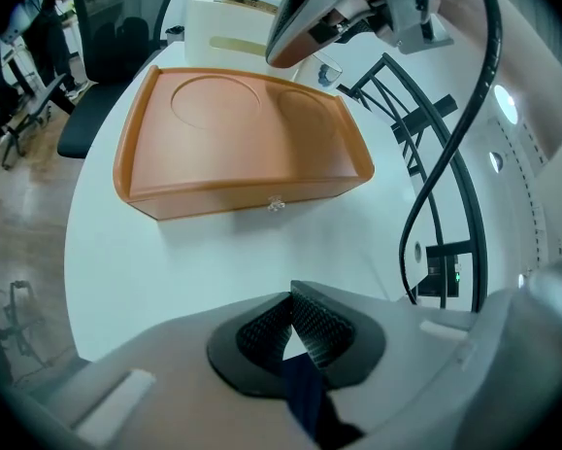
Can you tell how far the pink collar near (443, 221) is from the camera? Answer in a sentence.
No pink collar in view, so I can't say.

Point to the orange box, then give the depth in cm.
(244, 143), 10.9 cm

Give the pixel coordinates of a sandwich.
The camera can't see the sandwich from here.

